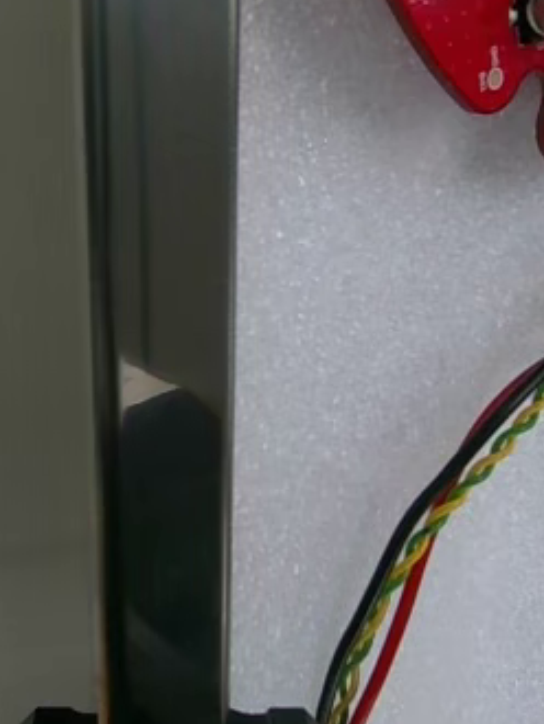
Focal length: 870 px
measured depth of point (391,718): 14.9 centimetres.
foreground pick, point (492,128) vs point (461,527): Point (492,128).
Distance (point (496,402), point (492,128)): 4.2 centimetres.
